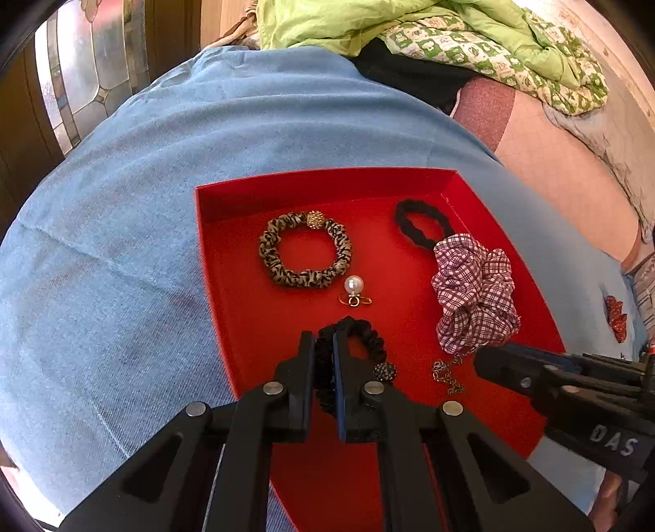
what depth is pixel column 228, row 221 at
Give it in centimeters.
16.0 centimeters
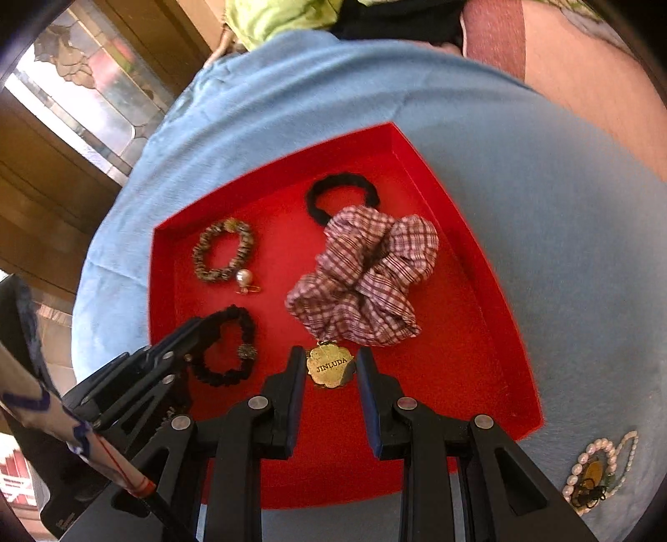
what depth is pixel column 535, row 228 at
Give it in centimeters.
15.1 centimeters
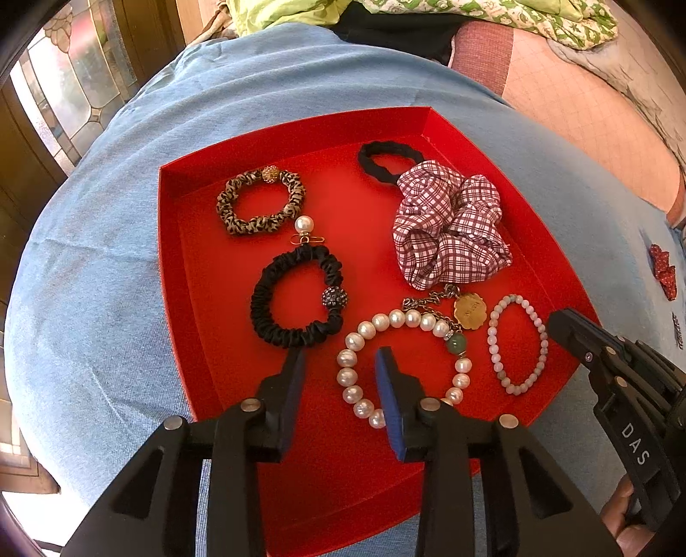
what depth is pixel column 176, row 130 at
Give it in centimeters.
19.4 centimeters
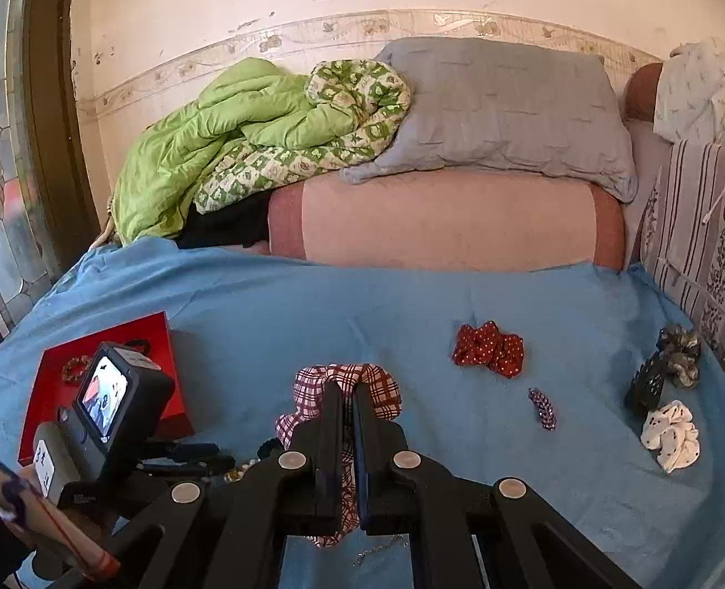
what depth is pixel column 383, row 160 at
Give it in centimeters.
64.1 centimeters
